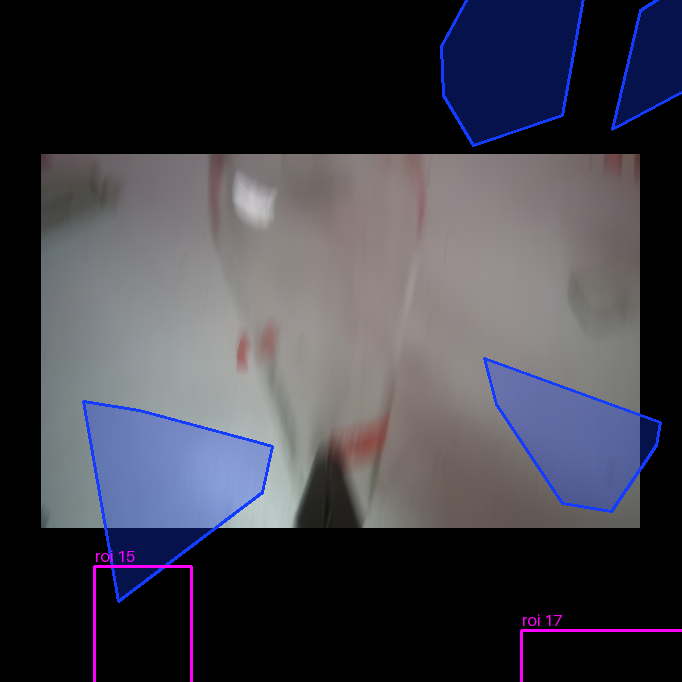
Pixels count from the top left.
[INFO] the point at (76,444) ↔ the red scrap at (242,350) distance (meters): 0.172
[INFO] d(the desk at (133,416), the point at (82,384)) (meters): 0.071
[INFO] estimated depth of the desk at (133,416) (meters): 0.200
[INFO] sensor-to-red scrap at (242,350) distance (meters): 0.223
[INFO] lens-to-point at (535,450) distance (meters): 0.203
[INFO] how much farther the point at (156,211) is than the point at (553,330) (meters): 0.043
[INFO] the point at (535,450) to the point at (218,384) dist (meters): 0.304
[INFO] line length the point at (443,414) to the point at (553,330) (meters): 0.153
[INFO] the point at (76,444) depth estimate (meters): 0.191
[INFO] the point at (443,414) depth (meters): 0.210
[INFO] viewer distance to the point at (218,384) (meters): 0.212
